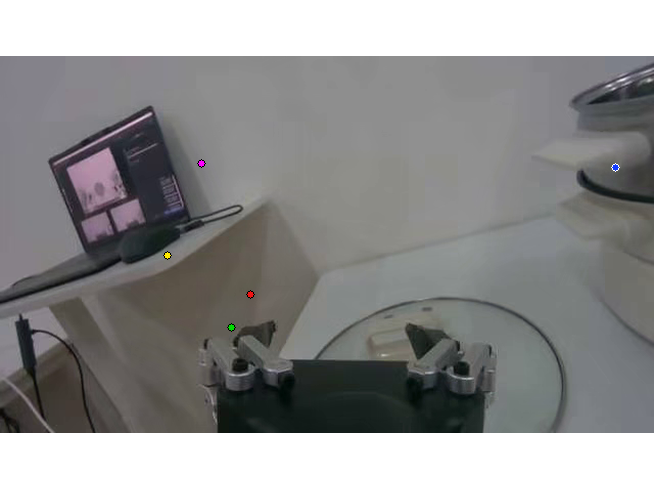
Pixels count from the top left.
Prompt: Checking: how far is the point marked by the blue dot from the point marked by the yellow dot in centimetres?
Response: 50 centimeters

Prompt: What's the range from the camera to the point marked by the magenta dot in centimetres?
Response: 74 centimeters

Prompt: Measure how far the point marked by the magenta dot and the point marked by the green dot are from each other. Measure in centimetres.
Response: 42 centimeters

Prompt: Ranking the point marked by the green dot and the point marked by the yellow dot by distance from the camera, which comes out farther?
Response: the point marked by the green dot

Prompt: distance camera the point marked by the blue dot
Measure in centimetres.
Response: 24 centimeters

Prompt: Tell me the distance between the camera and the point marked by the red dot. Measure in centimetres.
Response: 84 centimeters

